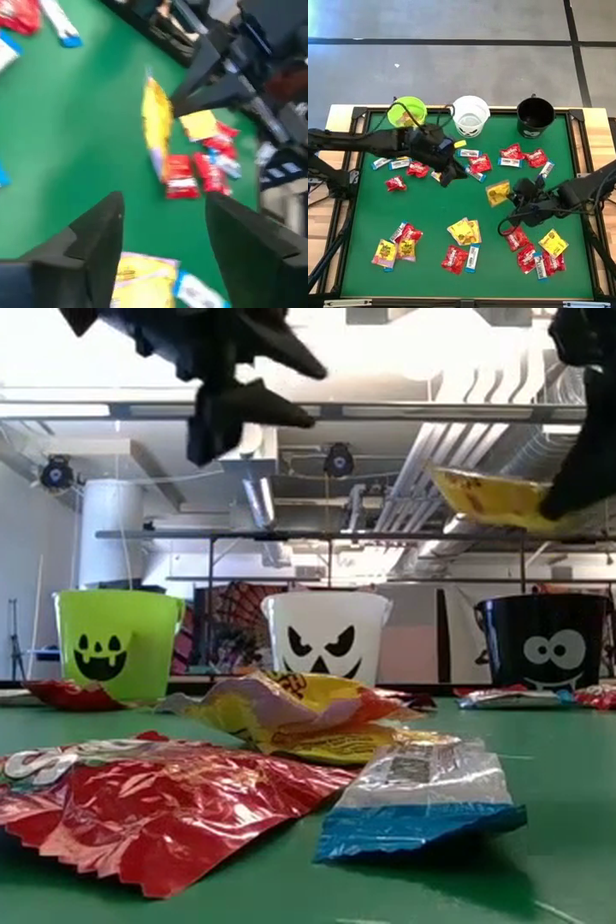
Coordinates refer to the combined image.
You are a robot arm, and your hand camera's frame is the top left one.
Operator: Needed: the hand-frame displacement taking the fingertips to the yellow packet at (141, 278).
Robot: Left by 1.2 centimeters, down by 18.9 centimeters, forward by 15.9 centimeters.
